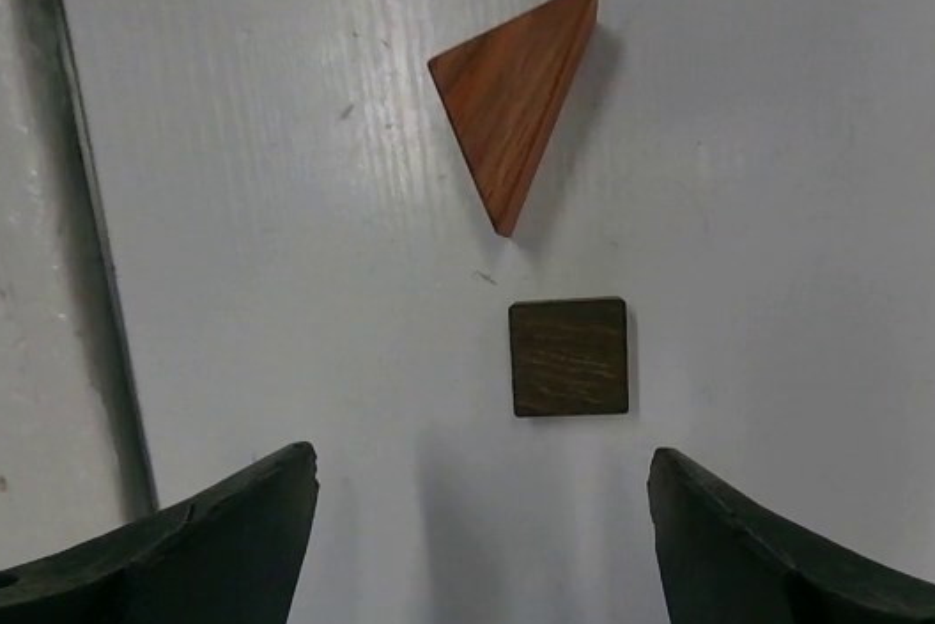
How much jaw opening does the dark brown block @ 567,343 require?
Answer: 0.030 m
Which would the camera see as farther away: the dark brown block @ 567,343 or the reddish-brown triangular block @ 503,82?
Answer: The dark brown block
